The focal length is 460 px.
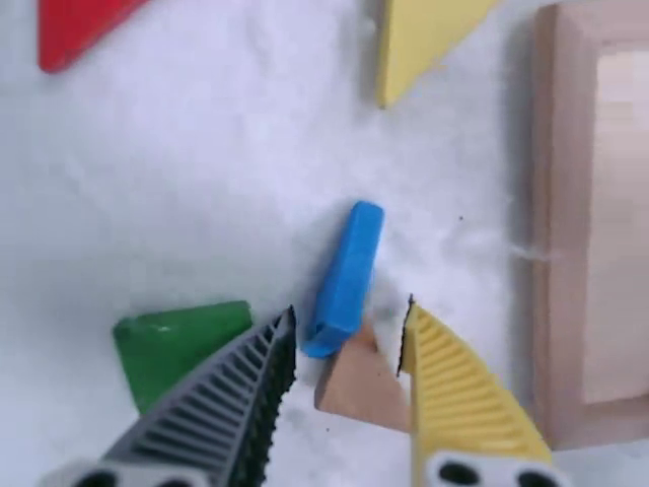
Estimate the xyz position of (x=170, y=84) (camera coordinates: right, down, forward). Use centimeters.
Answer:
(-3.6, -3.7, 10.7)

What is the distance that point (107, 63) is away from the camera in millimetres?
105

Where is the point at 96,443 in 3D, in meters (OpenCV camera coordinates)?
(-0.071, 0.061, 0.142)

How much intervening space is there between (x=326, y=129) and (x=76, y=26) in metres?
0.06

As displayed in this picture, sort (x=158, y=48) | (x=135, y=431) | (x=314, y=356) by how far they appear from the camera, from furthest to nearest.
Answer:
1. (x=314, y=356)
2. (x=158, y=48)
3. (x=135, y=431)

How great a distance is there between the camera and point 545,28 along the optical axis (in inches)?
4.02

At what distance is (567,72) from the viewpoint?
102mm

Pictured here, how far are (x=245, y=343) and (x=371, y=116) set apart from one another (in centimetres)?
6.1

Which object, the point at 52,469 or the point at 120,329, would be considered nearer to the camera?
the point at 120,329

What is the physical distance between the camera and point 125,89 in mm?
107

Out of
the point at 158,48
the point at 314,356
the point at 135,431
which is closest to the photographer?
the point at 135,431

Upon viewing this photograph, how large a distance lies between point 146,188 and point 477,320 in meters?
0.10

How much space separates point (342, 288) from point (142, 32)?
0.07 m

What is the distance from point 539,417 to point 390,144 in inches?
3.76

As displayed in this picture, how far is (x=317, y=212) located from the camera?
0.12 metres

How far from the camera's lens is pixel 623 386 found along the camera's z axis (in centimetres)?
13.6

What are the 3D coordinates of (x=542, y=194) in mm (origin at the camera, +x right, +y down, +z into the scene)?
(55, -13, 116)

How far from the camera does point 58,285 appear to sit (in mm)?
124

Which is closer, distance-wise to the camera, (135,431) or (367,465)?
(135,431)

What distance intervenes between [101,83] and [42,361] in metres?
0.08

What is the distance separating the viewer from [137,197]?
0.380 feet

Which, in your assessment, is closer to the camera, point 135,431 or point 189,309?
point 135,431

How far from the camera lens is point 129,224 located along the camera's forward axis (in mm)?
118
